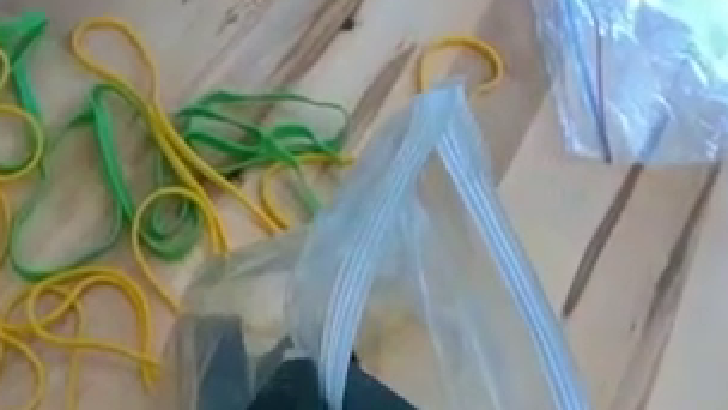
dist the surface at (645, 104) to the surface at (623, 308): 11.6 centimetres.
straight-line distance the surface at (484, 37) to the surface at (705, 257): 14.0 centimetres.
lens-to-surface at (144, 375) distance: 24.8 centimetres.
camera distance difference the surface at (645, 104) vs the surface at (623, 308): 6.8 centimetres.
